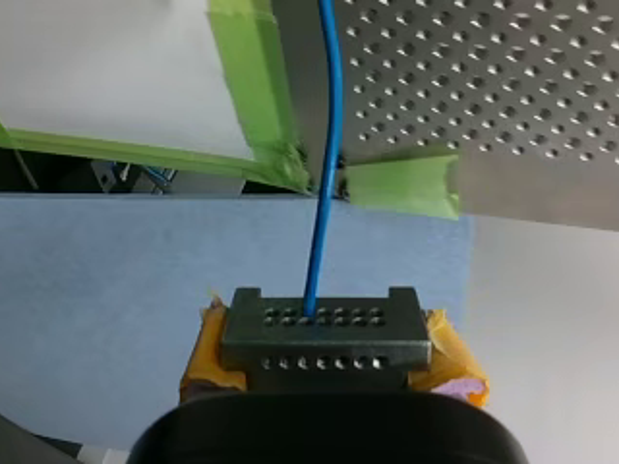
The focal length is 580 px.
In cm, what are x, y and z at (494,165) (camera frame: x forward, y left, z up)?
(38.9, -12.3, 4.4)

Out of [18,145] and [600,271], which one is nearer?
[18,145]

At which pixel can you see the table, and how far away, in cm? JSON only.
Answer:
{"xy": [579, 97], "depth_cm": 33.1}

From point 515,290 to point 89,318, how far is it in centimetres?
45.8

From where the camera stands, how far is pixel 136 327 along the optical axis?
0.611 m

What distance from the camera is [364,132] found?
1.303ft

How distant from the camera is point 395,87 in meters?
0.361

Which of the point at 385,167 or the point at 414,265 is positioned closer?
the point at 385,167

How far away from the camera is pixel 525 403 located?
79.5 centimetres

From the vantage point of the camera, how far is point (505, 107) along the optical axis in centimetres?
35.5

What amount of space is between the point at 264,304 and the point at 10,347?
0.648 meters

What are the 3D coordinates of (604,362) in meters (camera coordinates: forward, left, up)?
(0.711, -0.362, -0.160)

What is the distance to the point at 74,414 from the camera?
2.634 feet

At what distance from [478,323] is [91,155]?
0.488m

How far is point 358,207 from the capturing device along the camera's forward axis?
46.4 cm

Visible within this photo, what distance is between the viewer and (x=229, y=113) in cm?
42.1

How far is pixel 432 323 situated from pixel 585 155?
0.944 ft

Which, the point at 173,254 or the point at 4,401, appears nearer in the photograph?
the point at 173,254
